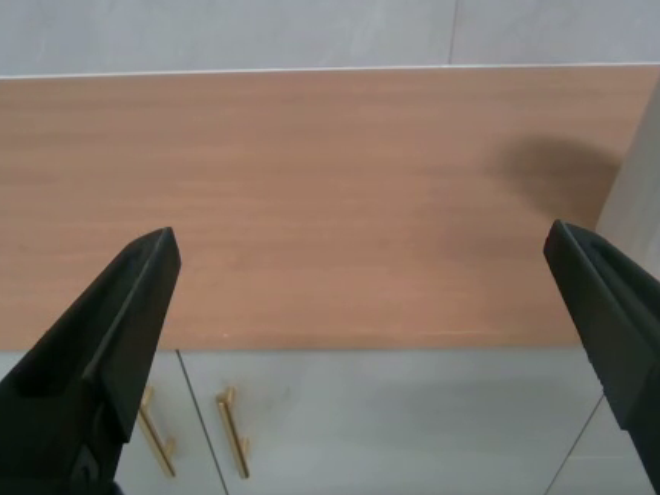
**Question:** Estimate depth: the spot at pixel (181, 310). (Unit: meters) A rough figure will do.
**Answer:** Around 0.42 m

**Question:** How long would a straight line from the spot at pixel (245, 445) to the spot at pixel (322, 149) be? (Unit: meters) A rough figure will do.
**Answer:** Around 0.37 m

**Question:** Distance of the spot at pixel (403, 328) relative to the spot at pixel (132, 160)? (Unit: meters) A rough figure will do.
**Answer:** Around 0.42 m

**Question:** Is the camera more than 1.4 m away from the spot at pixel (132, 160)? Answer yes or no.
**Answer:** No

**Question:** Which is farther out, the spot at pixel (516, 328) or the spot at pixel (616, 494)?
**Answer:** The spot at pixel (616, 494)

